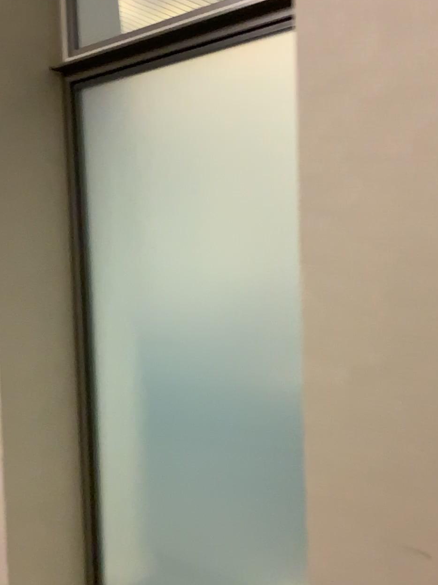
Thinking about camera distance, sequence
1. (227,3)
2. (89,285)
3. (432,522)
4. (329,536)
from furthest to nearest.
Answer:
(89,285) → (227,3) → (329,536) → (432,522)

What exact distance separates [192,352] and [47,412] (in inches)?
25.8

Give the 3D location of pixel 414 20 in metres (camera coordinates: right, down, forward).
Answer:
(0.38, -0.53, 1.48)

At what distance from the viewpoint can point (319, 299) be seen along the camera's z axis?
65.4 inches

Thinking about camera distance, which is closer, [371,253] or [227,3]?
[371,253]

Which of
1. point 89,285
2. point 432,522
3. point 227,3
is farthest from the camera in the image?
point 89,285

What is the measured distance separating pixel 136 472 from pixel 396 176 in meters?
1.48

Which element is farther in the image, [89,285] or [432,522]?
[89,285]

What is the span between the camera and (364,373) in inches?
62.9

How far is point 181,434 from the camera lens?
2.45 meters

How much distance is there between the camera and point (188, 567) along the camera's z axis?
2444mm

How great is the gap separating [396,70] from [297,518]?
126 centimetres

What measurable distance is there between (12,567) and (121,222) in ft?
4.06

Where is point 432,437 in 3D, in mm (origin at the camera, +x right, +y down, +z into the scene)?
(425, 289, 1505)

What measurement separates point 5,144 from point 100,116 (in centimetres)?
34

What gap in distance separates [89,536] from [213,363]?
37.6 inches

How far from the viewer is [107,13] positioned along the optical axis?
2.54 m

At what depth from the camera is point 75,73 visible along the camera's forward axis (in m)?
2.65

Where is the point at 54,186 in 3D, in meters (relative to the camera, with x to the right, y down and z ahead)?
(-0.59, -0.38, 2.70)

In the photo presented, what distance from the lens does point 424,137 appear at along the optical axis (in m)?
1.48

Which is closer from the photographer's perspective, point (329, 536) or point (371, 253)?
point (371, 253)

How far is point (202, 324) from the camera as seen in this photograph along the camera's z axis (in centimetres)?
236

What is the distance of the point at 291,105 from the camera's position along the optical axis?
81.5 inches
